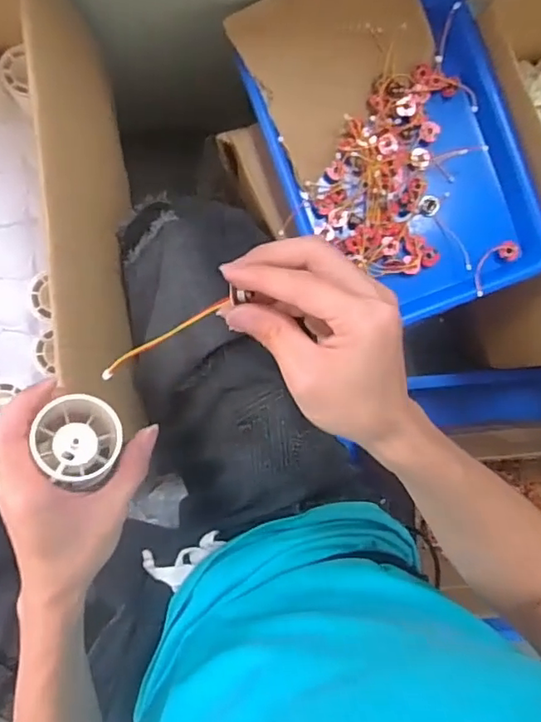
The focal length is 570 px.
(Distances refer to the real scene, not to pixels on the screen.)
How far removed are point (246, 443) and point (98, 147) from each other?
31.4 cm

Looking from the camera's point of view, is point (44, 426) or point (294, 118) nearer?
point (44, 426)

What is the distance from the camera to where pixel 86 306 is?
0.49 m

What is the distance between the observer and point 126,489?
36.9 centimetres

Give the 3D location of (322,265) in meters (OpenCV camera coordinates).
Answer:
(0.028, -0.051, 0.305)

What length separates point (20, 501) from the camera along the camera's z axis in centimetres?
33.7

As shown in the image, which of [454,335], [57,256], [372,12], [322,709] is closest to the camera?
[322,709]

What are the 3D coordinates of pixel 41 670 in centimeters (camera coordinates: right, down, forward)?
(-14.9, 20.3, 37.5)

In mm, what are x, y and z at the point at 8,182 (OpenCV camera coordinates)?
(-285, -194, 625)

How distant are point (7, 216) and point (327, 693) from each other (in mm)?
562

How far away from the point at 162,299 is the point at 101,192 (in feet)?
0.42

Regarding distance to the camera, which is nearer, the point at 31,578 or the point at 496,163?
the point at 31,578

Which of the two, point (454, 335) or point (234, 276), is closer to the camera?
point (234, 276)

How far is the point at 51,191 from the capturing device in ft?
1.48

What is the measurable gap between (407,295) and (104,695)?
488 millimetres

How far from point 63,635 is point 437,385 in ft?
2.14

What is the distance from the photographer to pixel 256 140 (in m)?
0.59

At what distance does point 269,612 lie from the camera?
446 mm

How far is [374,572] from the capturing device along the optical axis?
0.45 m

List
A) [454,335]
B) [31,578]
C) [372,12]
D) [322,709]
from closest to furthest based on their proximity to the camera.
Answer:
[322,709], [31,578], [372,12], [454,335]

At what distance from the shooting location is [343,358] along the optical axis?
0.29 m

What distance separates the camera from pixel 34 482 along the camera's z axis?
33.9 centimetres

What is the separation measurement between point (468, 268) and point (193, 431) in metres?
0.33
